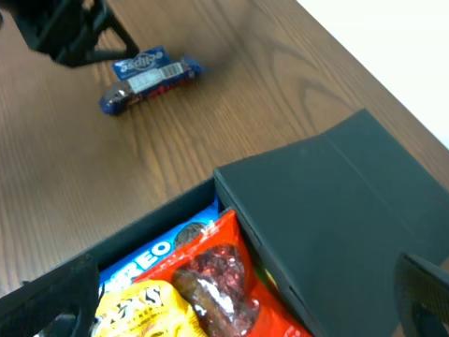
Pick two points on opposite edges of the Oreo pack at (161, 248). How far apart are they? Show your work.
Actual span ≈ 12.4 cm
Edges: (104, 285), (218, 212)
Span in the image = √((218 - 104)² + (285 - 212)²) = 135 px
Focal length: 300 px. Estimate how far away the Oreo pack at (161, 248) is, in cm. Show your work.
Depth = focal length × actual span / span in the image = 300 × 12.4 / 135 = 27.6 cm
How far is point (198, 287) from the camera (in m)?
0.26
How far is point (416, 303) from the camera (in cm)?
8.2
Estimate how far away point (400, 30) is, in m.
0.39
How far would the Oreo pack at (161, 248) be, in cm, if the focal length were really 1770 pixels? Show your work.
Depth = focal length × actual span / span in the image = 1770 × 12.4 / 135 = 162.6 cm
